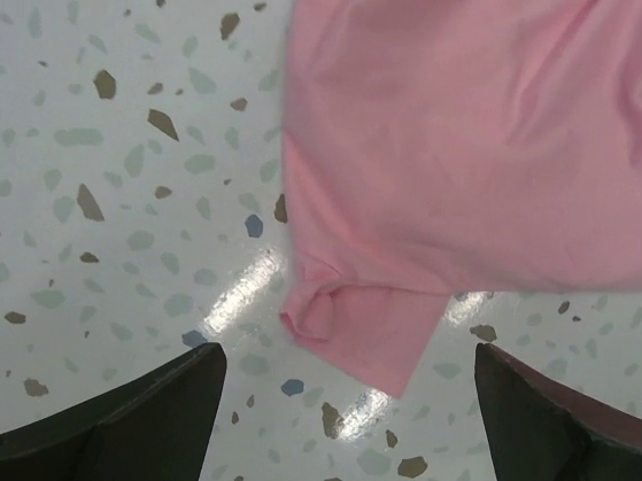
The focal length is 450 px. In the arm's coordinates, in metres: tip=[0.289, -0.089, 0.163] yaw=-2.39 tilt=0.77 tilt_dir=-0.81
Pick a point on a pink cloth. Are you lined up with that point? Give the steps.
Pink cloth: pixel (478, 142)
Going straight down, the gripper lands at: (359, 296)
Offset right in the image ≈ 0.081 m
Offset up in the image ≈ 0.105 m
Image right, in the arm's axes = (cos(yaw), sin(yaw)) = (cos(-2.39), sin(-2.39)) = (-0.731, -0.683)
Image up, in the arm's axes = (-sin(yaw), cos(yaw)) = (0.683, -0.731)
Move = offset right × image right + offset up × image up = 0.081 × (-0.731, -0.683) + 0.105 × (0.683, -0.731) = (0.013, -0.132) m
Goal = tip + move = (0.289, -0.089) + (0.013, -0.132) = (0.302, -0.221) m
Length of the move = √(0.013² + (-0.132)²) = 0.133 m
Lined up (within 0.02 m)? 0.133 ≥ 0.02, so no
